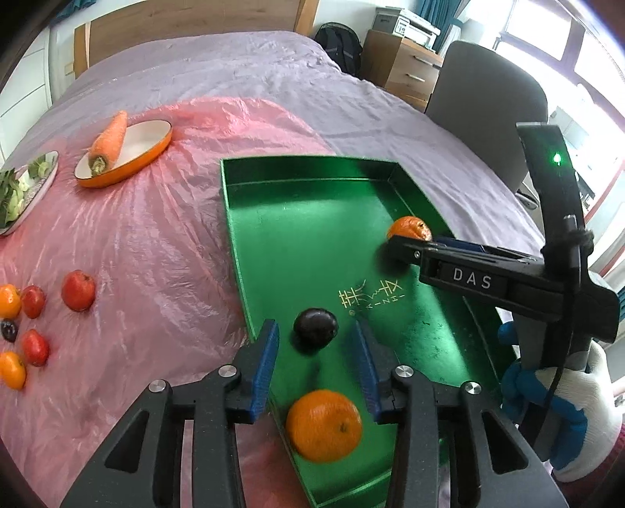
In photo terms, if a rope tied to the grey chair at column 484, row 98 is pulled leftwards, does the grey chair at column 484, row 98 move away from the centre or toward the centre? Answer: toward the centre
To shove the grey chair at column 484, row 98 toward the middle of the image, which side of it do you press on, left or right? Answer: right
